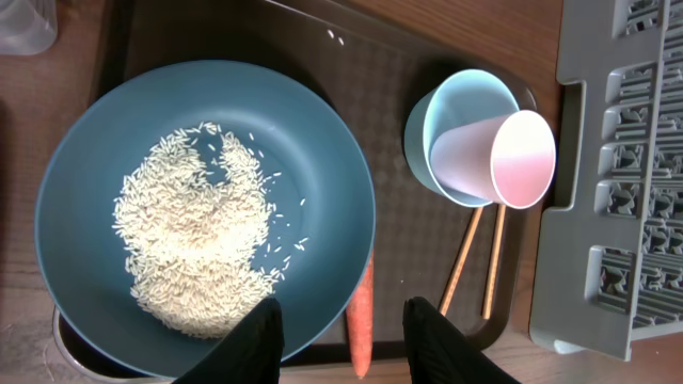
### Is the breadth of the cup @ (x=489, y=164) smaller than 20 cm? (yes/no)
Yes

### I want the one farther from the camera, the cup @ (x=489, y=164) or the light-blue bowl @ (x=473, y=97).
The light-blue bowl

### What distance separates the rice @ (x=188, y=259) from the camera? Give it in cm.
24.3 cm

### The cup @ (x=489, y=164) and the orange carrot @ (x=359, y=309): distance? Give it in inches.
6.0 in

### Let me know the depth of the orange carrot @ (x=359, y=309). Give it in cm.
28.1 cm

